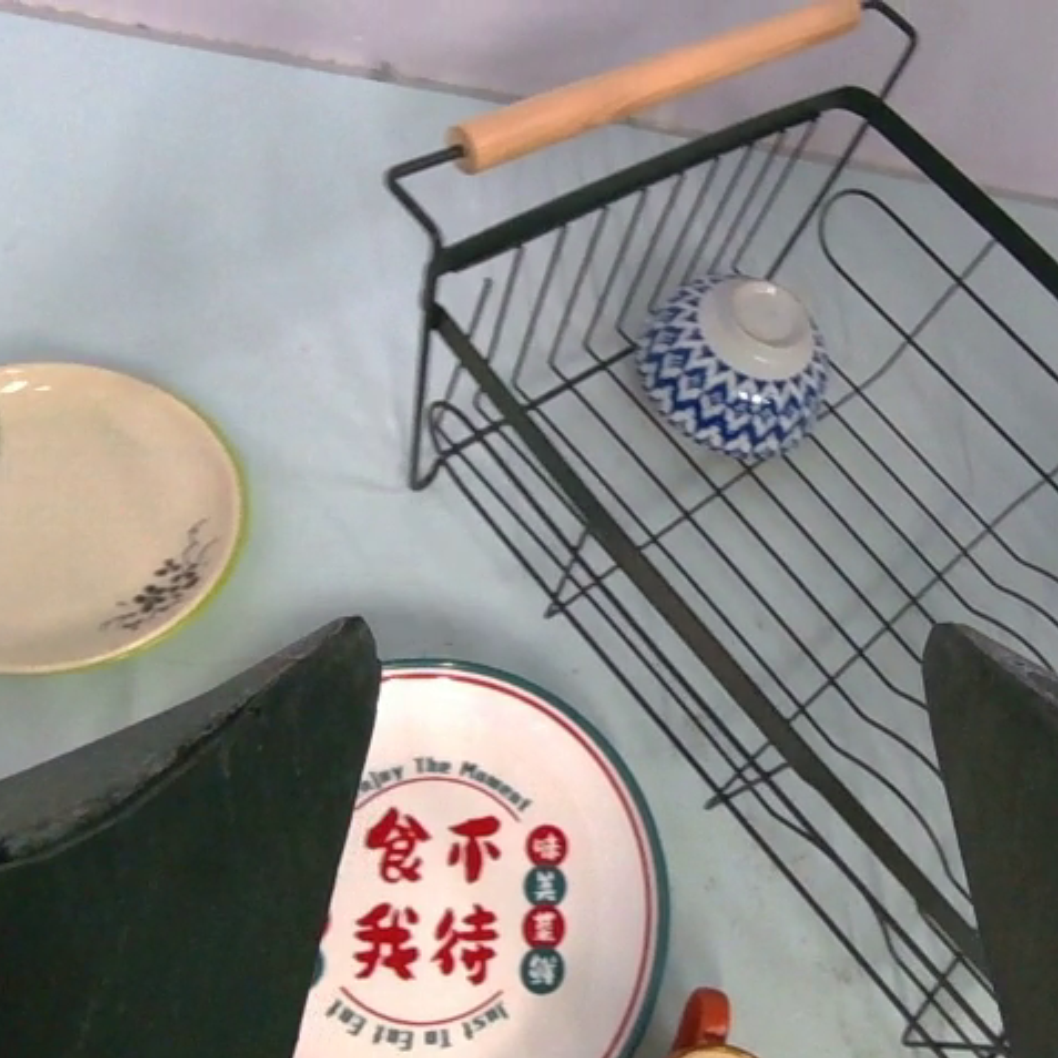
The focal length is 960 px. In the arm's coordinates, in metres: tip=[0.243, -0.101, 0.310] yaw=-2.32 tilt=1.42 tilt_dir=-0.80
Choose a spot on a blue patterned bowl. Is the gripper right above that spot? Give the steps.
Blue patterned bowl: at (733, 353)
Where the gripper would land: (431, 916)
Offset right in the image ≈ 0.120 m
Offset up in the image ≈ 0.281 m
Image right, in the arm's axes = (cos(yaw), sin(yaw)) = (cos(-2.32), sin(-2.32)) = (-0.681, -0.732)
Image up, in the arm's axes = (-sin(yaw), cos(yaw)) = (0.732, -0.681)
Move = offset right * image right + offset up * image up = 0.120 * (-0.681, -0.732) + 0.281 * (0.732, -0.681) = (0.124, -0.279) m
Goal = tip + move = (0.243, -0.101) + (0.124, -0.279) = (0.367, -0.380) m
Length of the move = sqrt(0.124^2 + (-0.279)^2) = 0.305 m
Lined up (within 0.02 m)? 0.305 >= 0.02, so no
